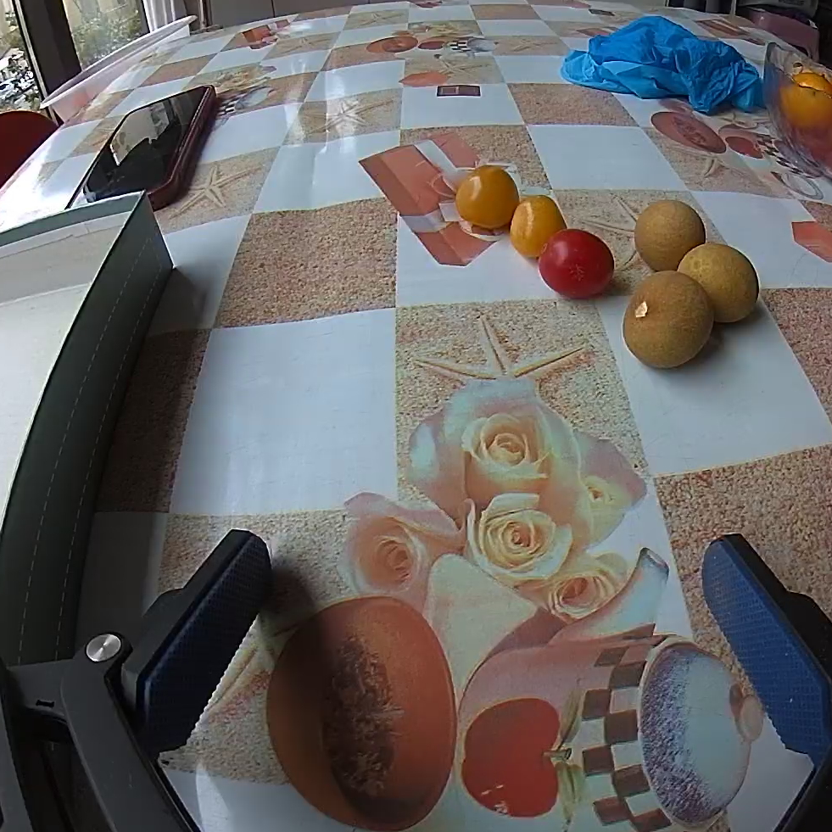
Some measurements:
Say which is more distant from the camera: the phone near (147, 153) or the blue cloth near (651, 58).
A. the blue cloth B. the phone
A
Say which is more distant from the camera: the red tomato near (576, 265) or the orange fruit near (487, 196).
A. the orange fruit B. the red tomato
A
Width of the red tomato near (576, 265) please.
2.2 cm
